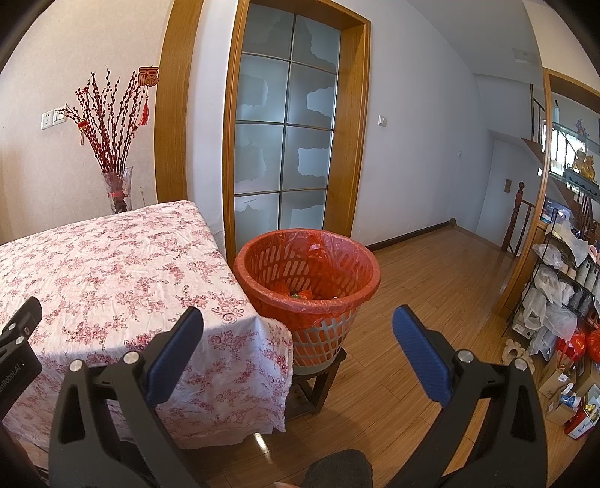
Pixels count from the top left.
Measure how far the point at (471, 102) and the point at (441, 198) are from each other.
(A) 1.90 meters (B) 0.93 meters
A

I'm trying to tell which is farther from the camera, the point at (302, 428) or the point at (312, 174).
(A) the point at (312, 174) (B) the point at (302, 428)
A

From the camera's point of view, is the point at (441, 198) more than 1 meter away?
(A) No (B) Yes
B

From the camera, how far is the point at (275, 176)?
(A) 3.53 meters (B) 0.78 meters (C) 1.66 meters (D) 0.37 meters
C

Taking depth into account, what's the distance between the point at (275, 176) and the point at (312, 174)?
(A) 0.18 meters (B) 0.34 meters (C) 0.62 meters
B

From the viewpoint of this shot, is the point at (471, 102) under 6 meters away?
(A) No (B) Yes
B

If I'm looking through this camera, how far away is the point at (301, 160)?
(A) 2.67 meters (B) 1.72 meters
B

